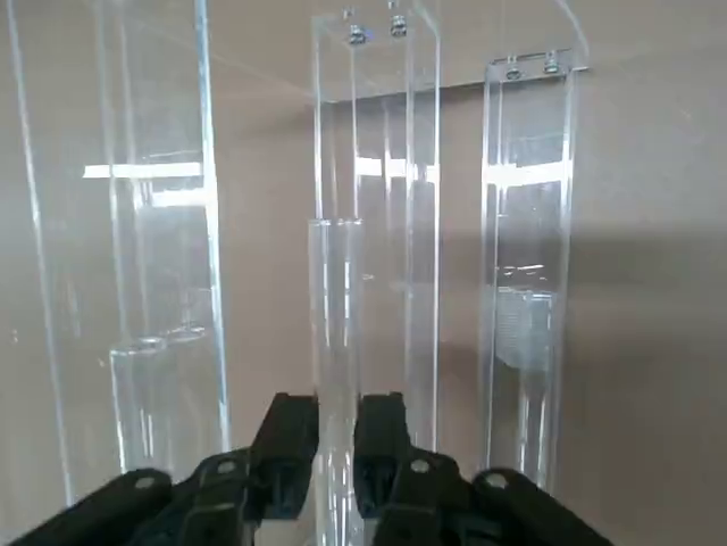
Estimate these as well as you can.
> Can you tell me which is farther away, the spot at pixel (x=460, y=369) or the spot at pixel (x=691, y=373)?
The spot at pixel (x=460, y=369) is the more distant one.
> Would the spot at pixel (x=553, y=55) be more than 38 centimeters from the camera in this shot?
No
> quick check: the spot at pixel (x=696, y=432) or the spot at pixel (x=109, y=344) closer to cam?
Pretty sure it's the spot at pixel (x=696, y=432).
> the depth at the spot at pixel (x=272, y=309)? Roughly is fine.
It's about 35 centimeters away.
> Between the spot at pixel (x=523, y=50) and the spot at pixel (x=691, y=373), what's the distance? Roughly is fine.
Around 20 centimeters, point to point.
> Depth to the spot at pixel (x=523, y=50), please. Roughly is fine.
That's 24 centimeters.
